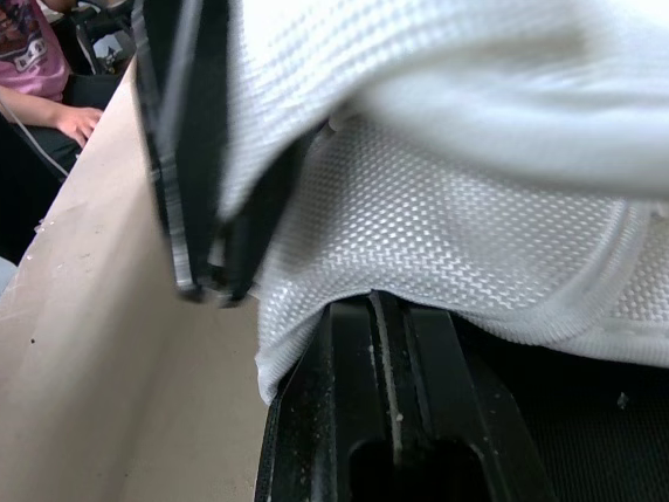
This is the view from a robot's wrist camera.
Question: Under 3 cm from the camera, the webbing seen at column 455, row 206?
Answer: no

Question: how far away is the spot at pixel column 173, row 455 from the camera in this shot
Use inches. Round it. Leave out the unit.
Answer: 5

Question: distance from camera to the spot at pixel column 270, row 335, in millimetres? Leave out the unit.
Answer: 76

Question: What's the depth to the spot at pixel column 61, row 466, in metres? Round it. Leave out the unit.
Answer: 0.13

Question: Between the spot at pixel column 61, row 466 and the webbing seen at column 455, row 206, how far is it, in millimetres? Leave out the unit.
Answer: 127

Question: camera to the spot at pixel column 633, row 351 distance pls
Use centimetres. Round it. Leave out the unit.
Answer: 7

